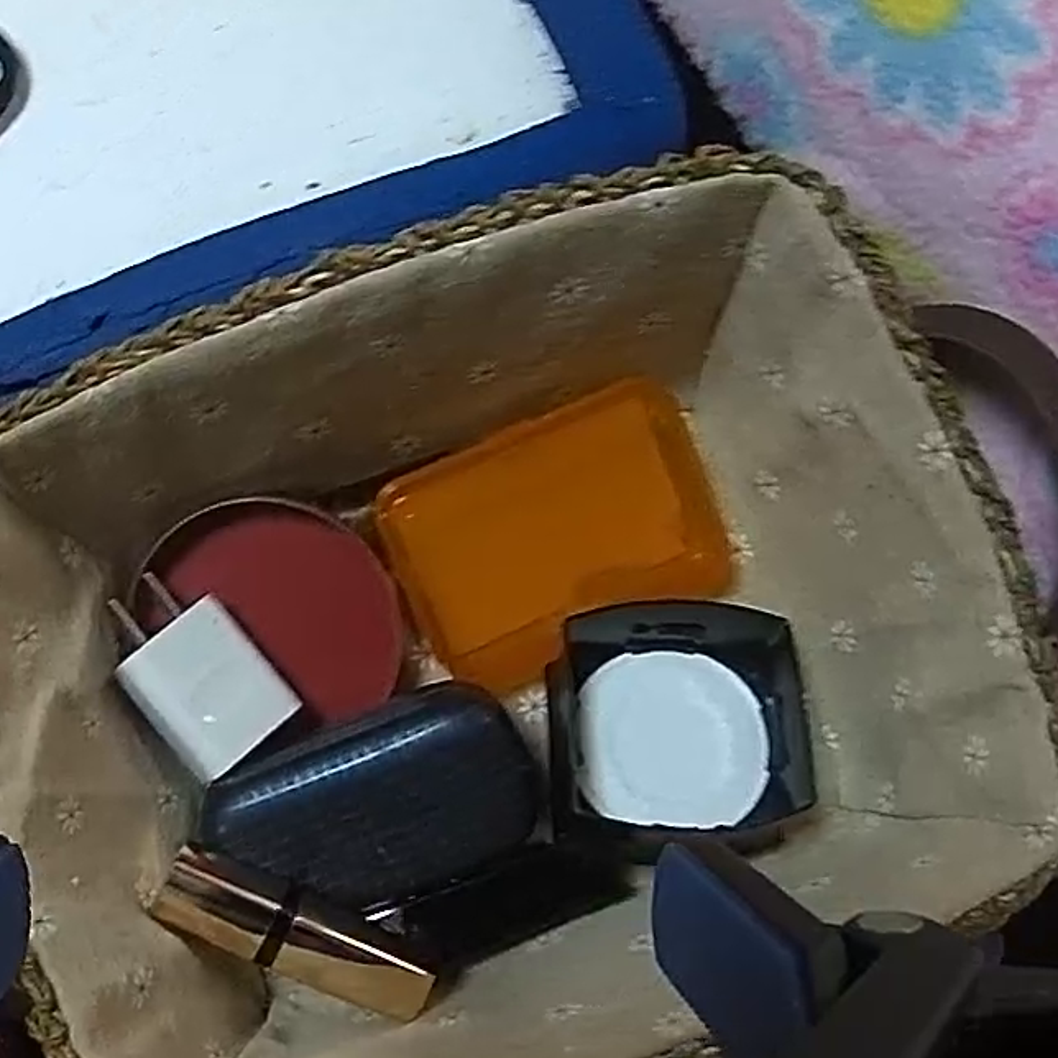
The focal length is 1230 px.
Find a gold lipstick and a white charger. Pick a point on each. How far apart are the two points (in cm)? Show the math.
Gold lipstick: pixel (296, 935), depth ~ 29.2 cm
White charger: pixel (209, 689), depth ~ 31.6 cm
Gap in the image plane ~ 6.3 cm
Depth gap = 31.6 - 29.2 = 2.4 cm
Distance = sqrt(gap in the image plane**2 + depth gap**2) = sqrt(6.3**2 + 2.4**2) = 6.7 cm
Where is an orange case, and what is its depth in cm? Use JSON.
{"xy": [551, 529], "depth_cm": 33.0}
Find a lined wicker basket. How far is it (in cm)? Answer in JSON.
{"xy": [896, 423], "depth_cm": 26.4}
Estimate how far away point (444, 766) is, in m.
0.302
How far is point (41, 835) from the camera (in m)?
0.268
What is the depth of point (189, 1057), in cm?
27.1
